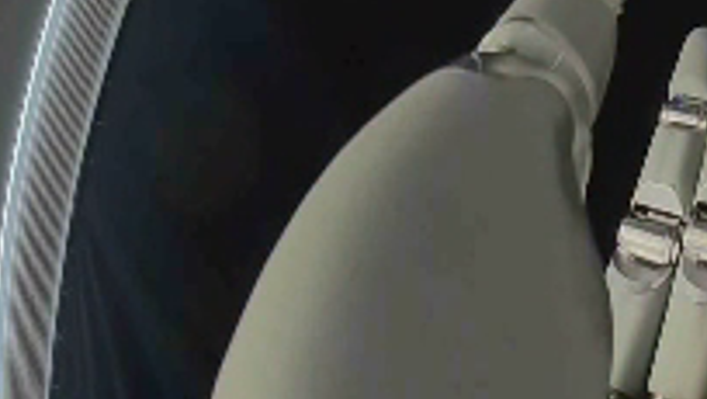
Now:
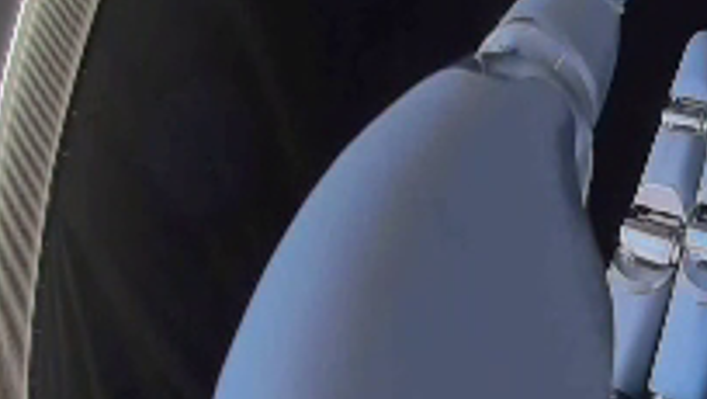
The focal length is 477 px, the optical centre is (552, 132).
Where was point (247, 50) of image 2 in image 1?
[271, 66]
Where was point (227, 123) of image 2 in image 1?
[249, 138]
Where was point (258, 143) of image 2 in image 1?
[281, 160]
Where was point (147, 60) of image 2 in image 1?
[168, 73]
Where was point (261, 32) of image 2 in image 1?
[285, 49]
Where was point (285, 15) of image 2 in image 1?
[310, 32]
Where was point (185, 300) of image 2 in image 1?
[205, 313]
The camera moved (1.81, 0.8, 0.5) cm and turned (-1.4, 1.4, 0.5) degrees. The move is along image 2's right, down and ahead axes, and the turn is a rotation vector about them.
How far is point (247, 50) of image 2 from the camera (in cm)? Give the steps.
In image 1: (271, 66)
Lens distortion: too large to triangulate
Estimated depth ≈ 68.7 cm
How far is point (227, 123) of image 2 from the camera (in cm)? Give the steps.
In image 1: (249, 138)
Lens distortion: too large to triangulate
Estimated depth ≈ 67.0 cm
